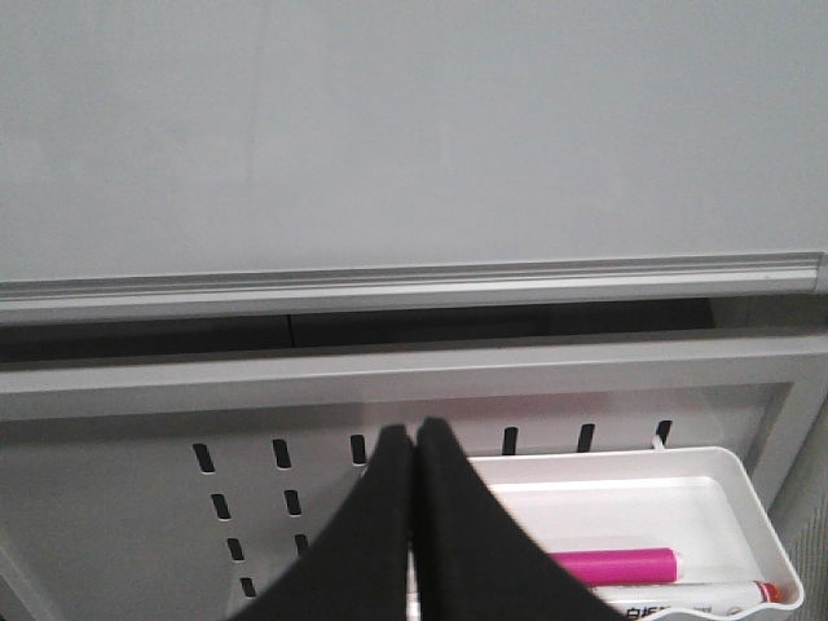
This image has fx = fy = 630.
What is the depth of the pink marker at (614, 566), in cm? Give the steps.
True size ≈ 1.6 cm
Opposite edges: (614, 551), (616, 585)
Size in pixels = √((616 - 614)² + (585 - 551)²) = 34 px
Depth = focal length × true size / size in pixels = 630 × 1.6 / 34 = 29.6 cm
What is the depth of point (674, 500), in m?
0.330
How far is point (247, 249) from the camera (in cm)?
26.8
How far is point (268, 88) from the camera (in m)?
0.231
